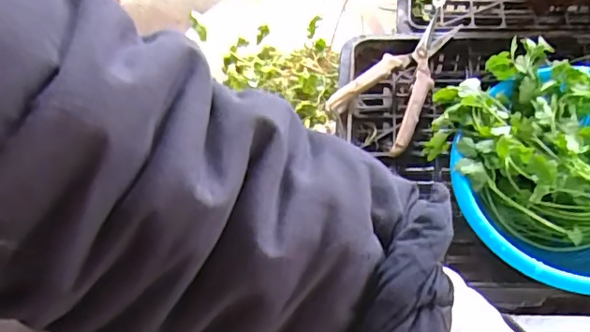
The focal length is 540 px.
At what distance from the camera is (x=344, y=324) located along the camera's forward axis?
0.635ft

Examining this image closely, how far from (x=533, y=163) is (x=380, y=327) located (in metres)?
0.317

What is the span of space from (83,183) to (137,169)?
19 millimetres

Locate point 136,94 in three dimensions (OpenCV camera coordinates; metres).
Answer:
(-0.046, -0.020, 0.168)

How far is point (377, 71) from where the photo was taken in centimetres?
60.1

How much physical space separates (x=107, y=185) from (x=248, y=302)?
0.058m

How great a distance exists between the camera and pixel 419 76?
1.982 ft

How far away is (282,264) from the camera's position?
0.597ft

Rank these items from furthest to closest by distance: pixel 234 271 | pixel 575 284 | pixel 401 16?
1. pixel 401 16
2. pixel 575 284
3. pixel 234 271

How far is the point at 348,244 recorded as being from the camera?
190 mm

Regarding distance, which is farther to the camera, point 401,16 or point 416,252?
point 401,16

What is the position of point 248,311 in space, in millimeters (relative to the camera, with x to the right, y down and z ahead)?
(-16, 51, 186)

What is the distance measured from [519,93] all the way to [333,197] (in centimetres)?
36.3

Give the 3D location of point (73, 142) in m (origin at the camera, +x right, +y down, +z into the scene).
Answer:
(-0.059, -0.006, 0.156)

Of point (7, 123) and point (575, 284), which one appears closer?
point (7, 123)

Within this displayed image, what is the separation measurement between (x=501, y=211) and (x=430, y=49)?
22.2cm

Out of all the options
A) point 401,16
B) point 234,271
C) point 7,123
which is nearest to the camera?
point 7,123

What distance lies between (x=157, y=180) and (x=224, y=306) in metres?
0.049

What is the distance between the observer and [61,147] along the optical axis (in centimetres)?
15.5

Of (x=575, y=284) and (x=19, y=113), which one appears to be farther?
(x=575, y=284)

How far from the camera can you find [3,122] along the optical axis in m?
0.151

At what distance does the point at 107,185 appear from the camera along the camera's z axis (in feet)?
0.548

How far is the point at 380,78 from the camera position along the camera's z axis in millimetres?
606
